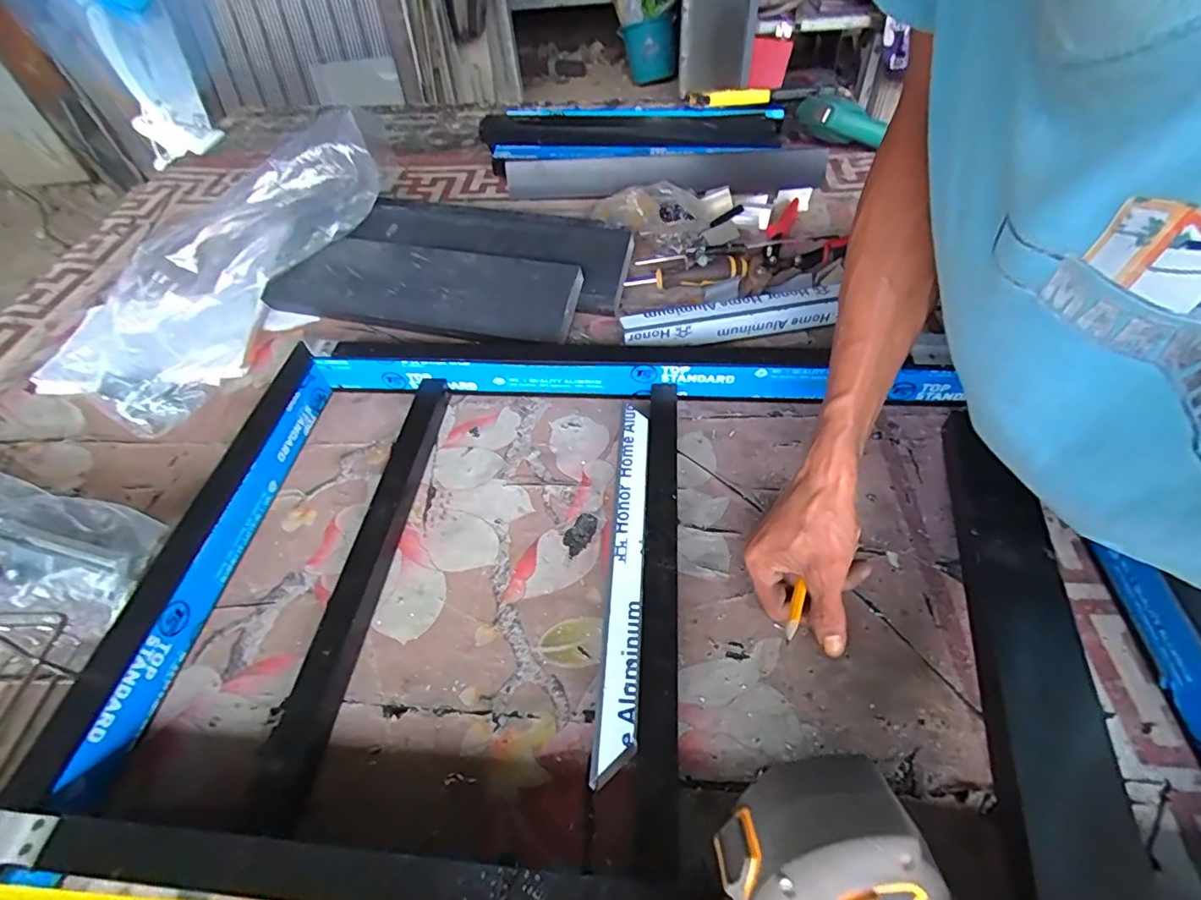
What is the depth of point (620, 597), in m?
0.393
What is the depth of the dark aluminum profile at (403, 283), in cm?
62.6
